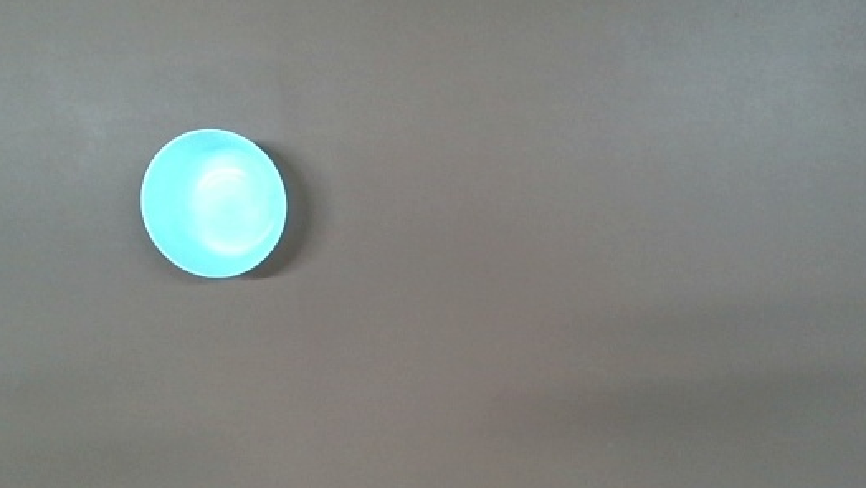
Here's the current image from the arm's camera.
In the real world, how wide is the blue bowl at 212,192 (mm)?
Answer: around 119 millimeters
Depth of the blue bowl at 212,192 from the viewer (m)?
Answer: around 0.55 meters
